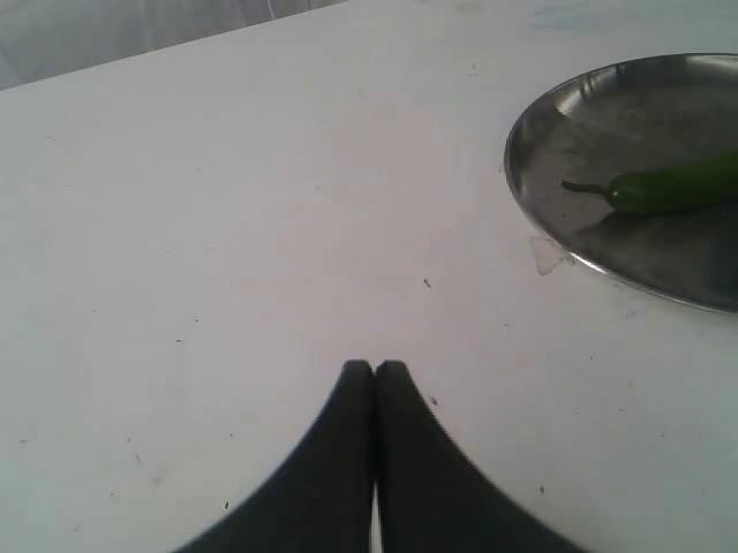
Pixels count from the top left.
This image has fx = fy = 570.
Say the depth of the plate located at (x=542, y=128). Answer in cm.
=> 39.0 cm
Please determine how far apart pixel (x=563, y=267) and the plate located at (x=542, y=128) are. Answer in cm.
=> 12.9 cm
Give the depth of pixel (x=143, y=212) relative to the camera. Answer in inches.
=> 15.9 in
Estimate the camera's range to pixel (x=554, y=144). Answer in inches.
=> 15.0 in
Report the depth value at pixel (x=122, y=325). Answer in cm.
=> 31.6 cm
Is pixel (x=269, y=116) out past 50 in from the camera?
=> no
